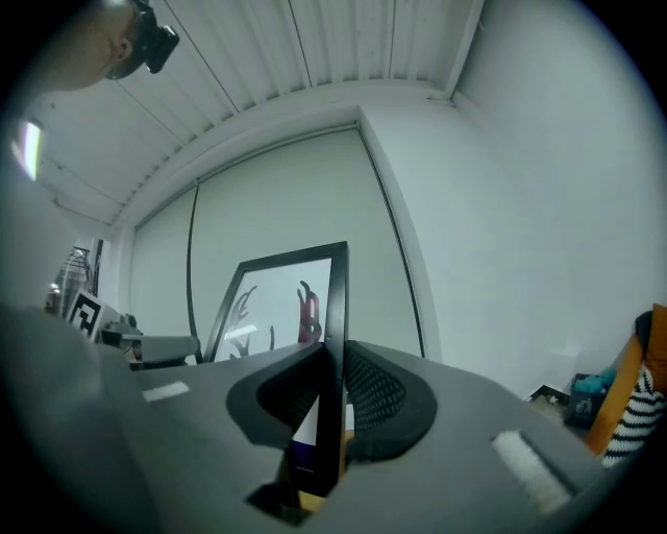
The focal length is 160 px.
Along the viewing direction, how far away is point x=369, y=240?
Roughly 0.954 meters from the viewpoint.

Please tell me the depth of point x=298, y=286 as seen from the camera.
0.147 meters.

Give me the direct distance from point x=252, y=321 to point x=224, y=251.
Best guess: 1.244 meters.

